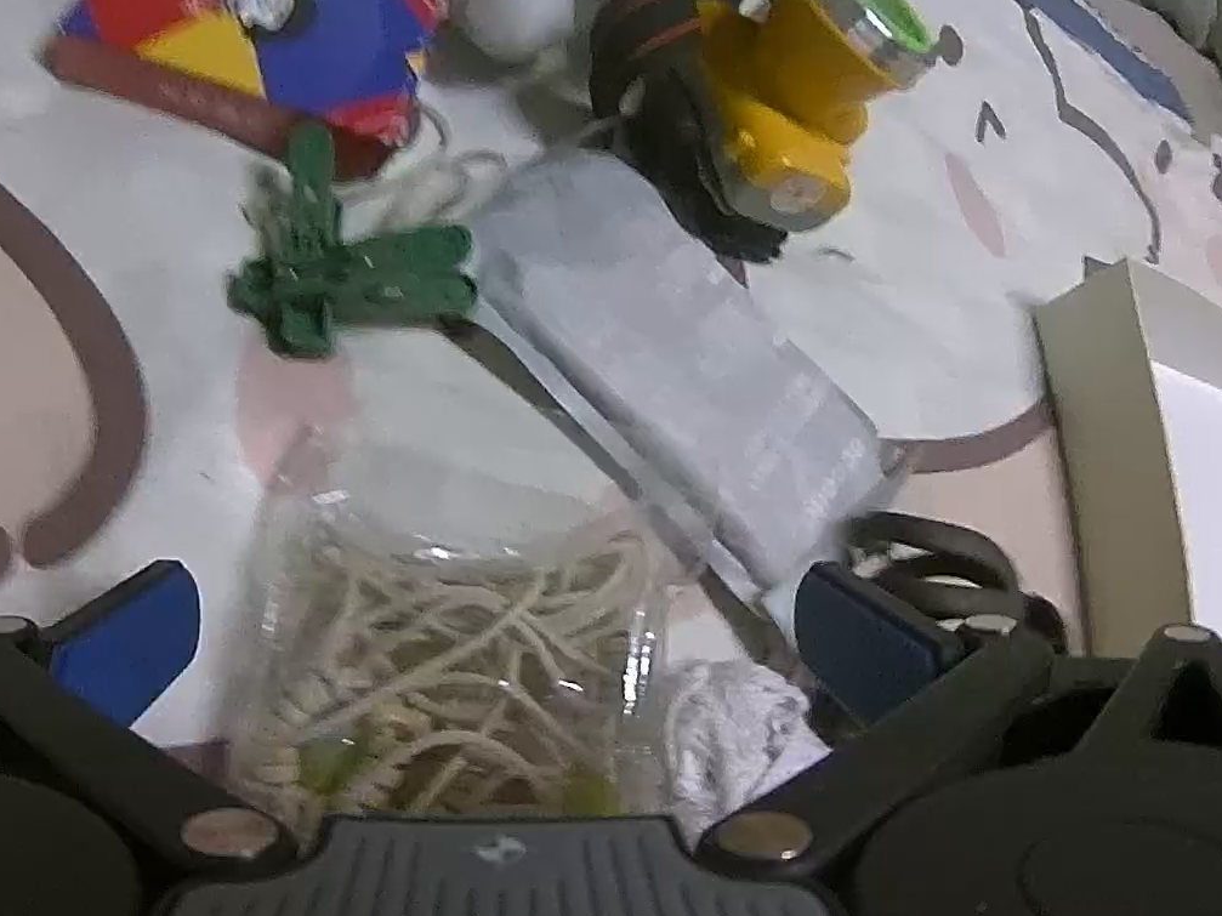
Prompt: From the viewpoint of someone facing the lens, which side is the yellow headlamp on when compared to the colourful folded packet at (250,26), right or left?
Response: left

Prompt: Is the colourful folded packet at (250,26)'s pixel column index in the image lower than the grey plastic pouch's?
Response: yes

